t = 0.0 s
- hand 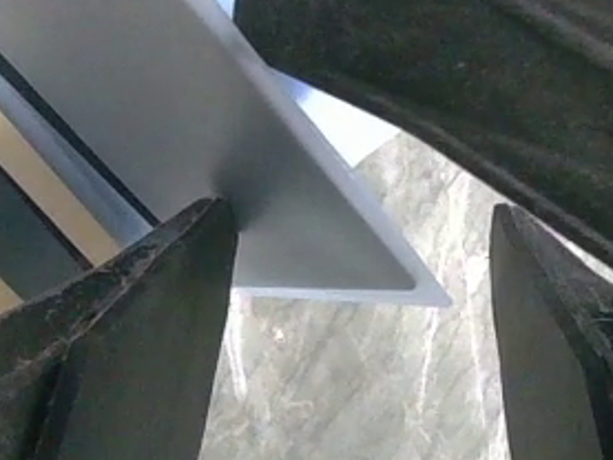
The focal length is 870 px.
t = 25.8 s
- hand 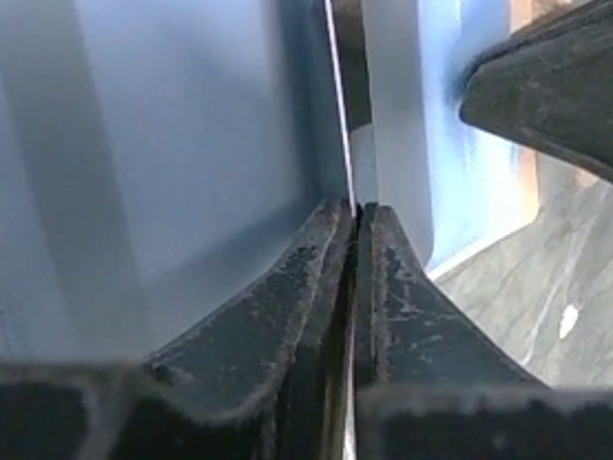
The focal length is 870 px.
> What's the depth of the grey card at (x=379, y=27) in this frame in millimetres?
172
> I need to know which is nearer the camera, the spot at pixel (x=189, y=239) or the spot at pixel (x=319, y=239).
spot at pixel (x=319, y=239)
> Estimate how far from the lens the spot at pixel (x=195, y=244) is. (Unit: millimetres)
161
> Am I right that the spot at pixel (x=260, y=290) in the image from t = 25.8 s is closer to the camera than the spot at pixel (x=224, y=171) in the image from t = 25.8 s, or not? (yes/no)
Yes
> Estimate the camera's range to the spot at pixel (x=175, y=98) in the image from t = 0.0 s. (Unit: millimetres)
129
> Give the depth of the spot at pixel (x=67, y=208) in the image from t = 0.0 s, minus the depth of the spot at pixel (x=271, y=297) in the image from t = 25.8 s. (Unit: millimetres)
54
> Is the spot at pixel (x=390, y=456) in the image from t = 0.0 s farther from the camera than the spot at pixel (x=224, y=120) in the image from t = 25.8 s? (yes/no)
Yes
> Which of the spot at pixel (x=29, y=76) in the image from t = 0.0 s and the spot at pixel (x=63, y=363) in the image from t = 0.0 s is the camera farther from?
spot at pixel (x=29, y=76) in the image from t = 0.0 s
